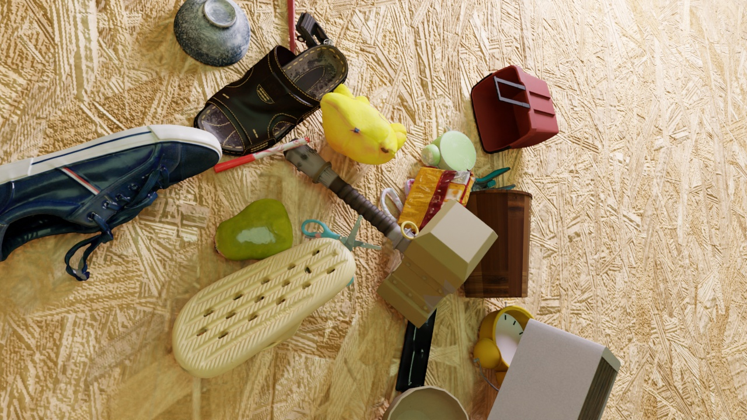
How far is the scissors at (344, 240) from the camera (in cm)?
78.0
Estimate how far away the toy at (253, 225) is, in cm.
74.5
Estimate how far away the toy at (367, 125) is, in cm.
80.1
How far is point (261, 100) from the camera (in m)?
0.76
